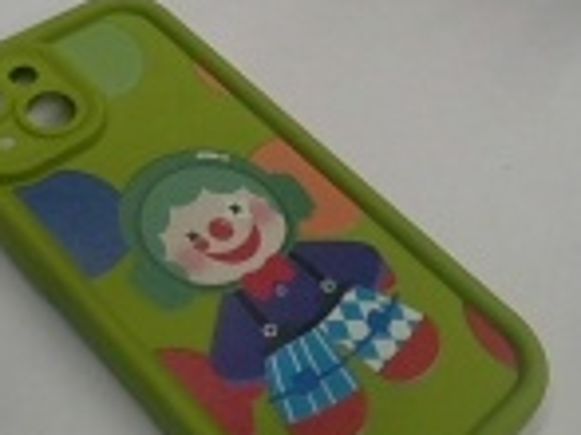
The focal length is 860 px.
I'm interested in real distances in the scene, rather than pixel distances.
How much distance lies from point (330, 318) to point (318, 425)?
0.025 m

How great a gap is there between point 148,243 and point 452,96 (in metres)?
0.110

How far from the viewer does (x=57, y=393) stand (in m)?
0.178

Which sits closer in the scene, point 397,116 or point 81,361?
point 81,361

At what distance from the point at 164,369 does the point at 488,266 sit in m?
0.090

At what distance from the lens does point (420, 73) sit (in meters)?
0.260

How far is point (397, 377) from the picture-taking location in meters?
0.185

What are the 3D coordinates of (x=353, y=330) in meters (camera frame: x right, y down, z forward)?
(0.013, 0.024, 0.189)

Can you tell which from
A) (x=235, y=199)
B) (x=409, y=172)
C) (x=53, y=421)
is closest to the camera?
(x=53, y=421)

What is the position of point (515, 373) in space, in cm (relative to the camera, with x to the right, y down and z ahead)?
(4.7, 3.3, 19.1)

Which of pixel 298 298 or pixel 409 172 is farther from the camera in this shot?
pixel 409 172

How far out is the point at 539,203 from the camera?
23.8cm

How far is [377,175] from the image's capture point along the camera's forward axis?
0.760 ft

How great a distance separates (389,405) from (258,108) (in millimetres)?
83

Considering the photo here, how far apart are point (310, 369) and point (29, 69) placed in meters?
0.105

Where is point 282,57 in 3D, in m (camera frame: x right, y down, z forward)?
(-0.003, -0.047, 0.252)

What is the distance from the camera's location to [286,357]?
182mm

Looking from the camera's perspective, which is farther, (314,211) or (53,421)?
(314,211)

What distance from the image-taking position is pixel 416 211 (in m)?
0.228

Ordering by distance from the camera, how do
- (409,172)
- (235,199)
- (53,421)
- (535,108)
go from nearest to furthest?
1. (53,421)
2. (235,199)
3. (409,172)
4. (535,108)

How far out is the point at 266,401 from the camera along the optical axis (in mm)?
175

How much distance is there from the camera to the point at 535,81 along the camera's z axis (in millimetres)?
268

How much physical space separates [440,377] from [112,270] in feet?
0.240
